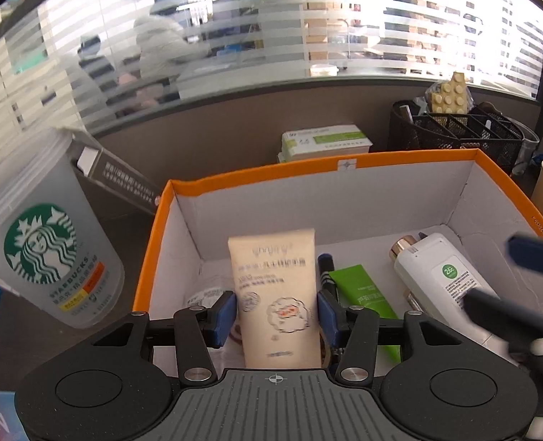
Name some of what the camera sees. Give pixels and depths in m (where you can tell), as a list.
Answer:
- dark pen (327, 271): 0.233 m
- black mesh organizer (456, 131)
- cream tube (278, 299): 0.139 m
- orange-rimmed box (262, 174): 0.200 m
- white bottle (441, 281): 0.157 m
- green tube (363, 296): 0.207 m

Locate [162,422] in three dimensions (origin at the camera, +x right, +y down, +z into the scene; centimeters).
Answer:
(-2.3, 4.2, 4.1)

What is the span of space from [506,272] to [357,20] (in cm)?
30.2

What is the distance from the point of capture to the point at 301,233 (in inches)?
6.28

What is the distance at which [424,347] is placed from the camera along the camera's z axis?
2.43 inches

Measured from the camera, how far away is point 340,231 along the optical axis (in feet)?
0.825

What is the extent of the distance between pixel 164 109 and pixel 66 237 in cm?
17.4

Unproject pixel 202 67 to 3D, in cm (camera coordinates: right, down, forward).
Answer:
(-7.5, -16.7, 25.0)

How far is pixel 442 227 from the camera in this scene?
260mm

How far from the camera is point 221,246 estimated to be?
0.252 metres

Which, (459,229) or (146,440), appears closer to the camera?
(146,440)

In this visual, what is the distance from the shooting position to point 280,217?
0.231 metres

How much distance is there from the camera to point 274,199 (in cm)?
21.7

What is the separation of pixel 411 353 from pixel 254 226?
0.185 m

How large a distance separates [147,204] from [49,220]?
10.7cm

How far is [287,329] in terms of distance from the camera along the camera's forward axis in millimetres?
134

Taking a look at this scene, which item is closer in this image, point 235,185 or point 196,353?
point 196,353

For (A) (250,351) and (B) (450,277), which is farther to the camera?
(B) (450,277)
